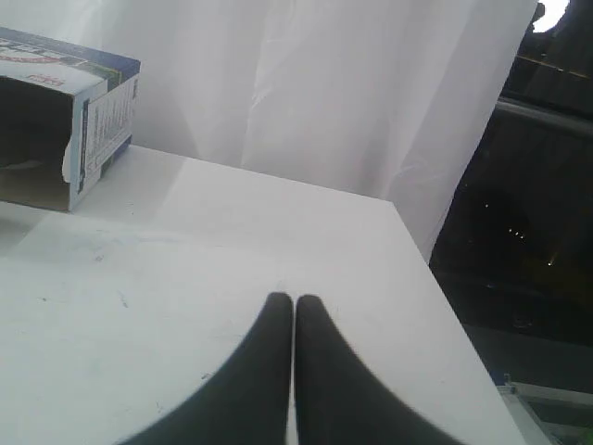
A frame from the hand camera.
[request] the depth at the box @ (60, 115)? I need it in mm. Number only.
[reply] 464
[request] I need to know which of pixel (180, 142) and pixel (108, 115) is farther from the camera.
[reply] pixel (180, 142)
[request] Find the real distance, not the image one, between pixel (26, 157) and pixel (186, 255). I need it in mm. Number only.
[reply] 195
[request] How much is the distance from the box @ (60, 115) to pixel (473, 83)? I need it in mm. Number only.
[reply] 632
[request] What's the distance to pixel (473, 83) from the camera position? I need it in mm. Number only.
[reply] 778
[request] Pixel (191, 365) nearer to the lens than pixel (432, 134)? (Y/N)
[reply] Y
